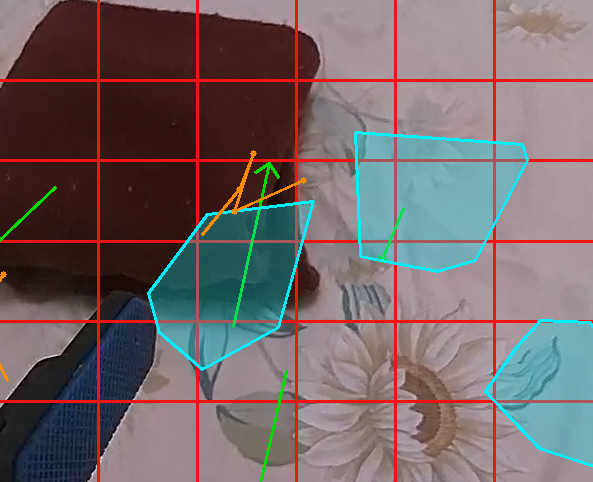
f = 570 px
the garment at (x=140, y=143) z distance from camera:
13.4 inches.
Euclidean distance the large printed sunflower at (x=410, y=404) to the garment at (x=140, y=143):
8.6 inches.
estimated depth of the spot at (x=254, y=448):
12.4 inches.
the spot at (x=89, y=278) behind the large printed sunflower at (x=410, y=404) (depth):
2.6 inches.
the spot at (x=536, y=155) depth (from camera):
14.9 inches.
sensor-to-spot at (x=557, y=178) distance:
14.4 inches.
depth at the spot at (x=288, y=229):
13.8 inches.
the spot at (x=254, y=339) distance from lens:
13.7 inches.
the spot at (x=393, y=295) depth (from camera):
13.8 inches.
